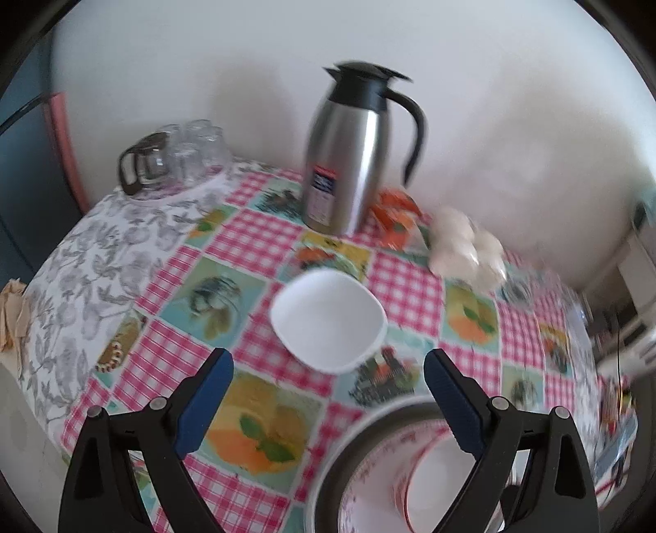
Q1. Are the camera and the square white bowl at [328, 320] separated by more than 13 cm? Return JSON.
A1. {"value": true}

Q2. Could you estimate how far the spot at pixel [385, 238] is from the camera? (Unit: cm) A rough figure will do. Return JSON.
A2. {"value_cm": 39}

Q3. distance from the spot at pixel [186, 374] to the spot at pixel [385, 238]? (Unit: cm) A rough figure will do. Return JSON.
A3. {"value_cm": 34}

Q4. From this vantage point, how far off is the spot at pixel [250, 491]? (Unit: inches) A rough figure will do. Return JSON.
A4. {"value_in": 7}

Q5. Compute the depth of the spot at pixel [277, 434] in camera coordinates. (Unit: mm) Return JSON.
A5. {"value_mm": 225}

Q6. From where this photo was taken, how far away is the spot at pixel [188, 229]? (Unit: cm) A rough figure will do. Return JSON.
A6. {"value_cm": 38}

